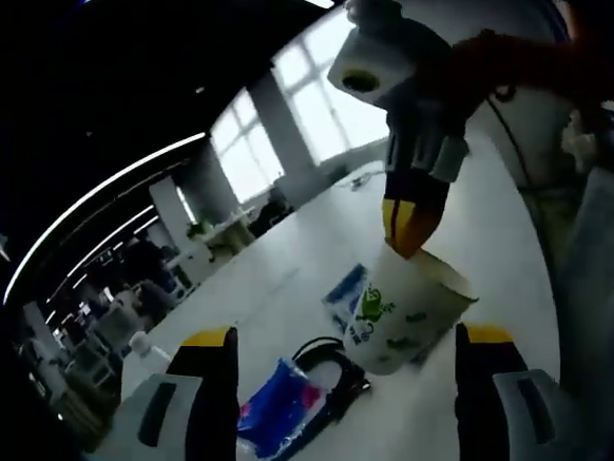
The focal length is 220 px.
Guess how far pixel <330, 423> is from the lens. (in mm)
Roughly 183 millimeters

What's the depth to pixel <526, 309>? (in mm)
Roughly 157 millimeters

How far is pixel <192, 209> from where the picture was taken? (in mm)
Roughly 5740 millimeters

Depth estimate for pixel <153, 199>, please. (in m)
Roughly 4.700 meters

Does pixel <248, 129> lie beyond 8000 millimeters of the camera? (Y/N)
N

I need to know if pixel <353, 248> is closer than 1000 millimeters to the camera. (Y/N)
Y

